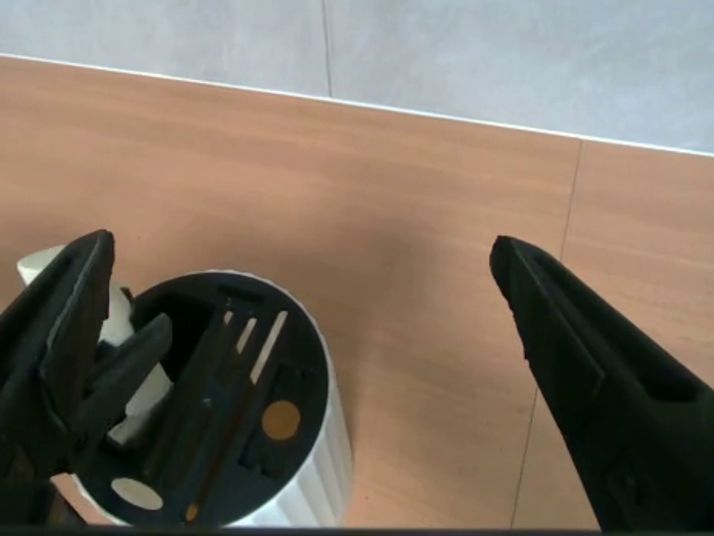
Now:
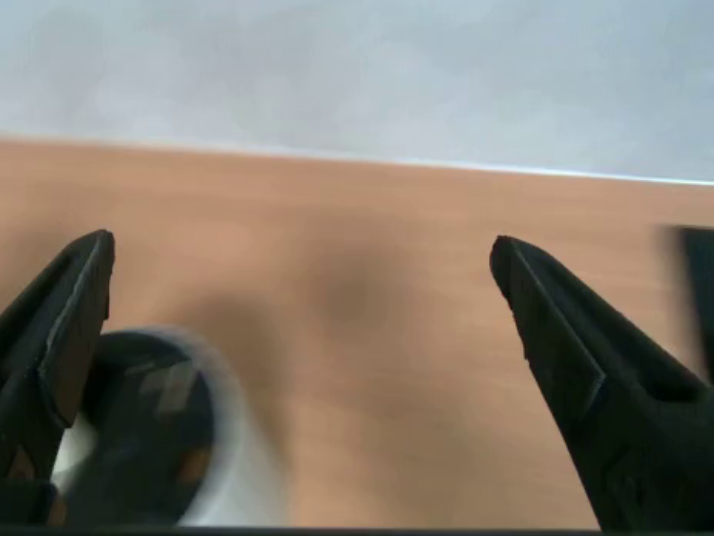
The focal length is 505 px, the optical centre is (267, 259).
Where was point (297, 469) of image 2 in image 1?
[359, 435]
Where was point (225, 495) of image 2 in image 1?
[311, 459]
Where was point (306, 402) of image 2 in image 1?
[372, 368]
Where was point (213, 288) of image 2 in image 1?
[276, 241]
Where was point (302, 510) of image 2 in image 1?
[362, 478]
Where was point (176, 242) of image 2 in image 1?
[239, 190]
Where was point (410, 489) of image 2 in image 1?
[479, 470]
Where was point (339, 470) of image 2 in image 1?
[404, 442]
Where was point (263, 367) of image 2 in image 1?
[327, 327]
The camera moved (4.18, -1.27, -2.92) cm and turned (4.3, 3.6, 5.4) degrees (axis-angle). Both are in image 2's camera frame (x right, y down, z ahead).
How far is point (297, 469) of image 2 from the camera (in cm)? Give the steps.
Match in image 1: (359, 435)
Lens distortion: small
Corrected for the turn = (359, 435) rotated by (-4.3, -3.6, -5.4) degrees = (347, 468)
Parallax in x = 347 - 297 = 50 px
Pixels from centre = 347 - 267 = 80 px
Depth = (focal length · move right - pixels from centre · move ahead) / parallax = (505 · 4.18 - 80 · (-2.92)) / 50 = (2110.9 - (-233.6)) / 50 = 2344.5 / 50 = 46.9 cm
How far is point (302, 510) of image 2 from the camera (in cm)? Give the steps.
Match in image 1: (362, 478)
Lens distortion: small
Corrected for the turn = (362, 478) rotated by (-4.3, -3.6, -5.4) degrees = (355, 513)
Parallax in x = 355 - 302 = 53 px
Pixels from centre = 355 - 267 = 88 px
Depth = (focal length · move right - pixels from centre · move ahead) / parallax = (505 · 4.18 - 88 · (-2.92)) / 53 = (2110.9 - (-256.96)) / 53 = 2367.86 / 53 = 44.7 cm
